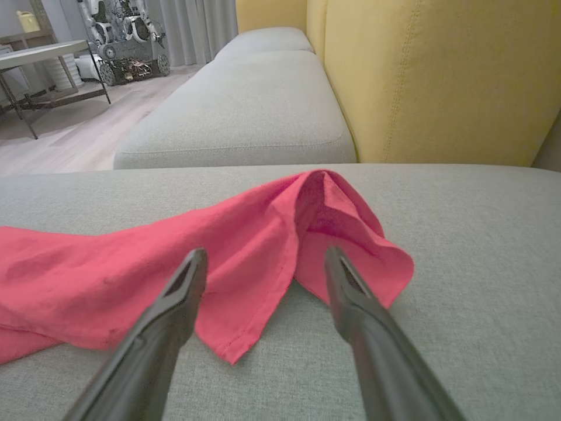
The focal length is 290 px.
Operator: How far is the point at (281, 271) from me, looking through this camera?
Robot: 0.21 m
Operator: How far is the point at (92, 109) from me, looking through this camera?
Robot: 2.26 m
Operator: How far is the point at (100, 14) from me, looking through this camera?
Robot: 3.01 m
Operator: How far is the point at (380, 372) from me, looking through this camera?
Robot: 0.06 m
Operator: How far is the point at (76, 91) from me, looking through this camera?
Robot: 2.79 m
Operator: How far is the point at (406, 355) from me, looking through this camera?
Robot: 0.06 m
Operator: Can you estimate how far the point at (45, 156) is from the point at (406, 355)?
Robot: 2.00 m
Operator: How far from the point at (380, 372) is the point at (100, 14)?
Robot: 4.11 m
